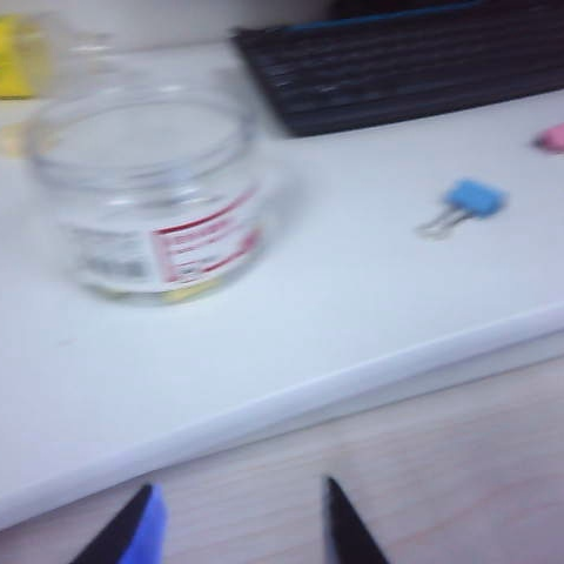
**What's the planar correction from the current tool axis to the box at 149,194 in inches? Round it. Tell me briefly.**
2in left and 0in up in the gripper's frame.

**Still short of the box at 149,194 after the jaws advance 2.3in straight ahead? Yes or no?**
yes

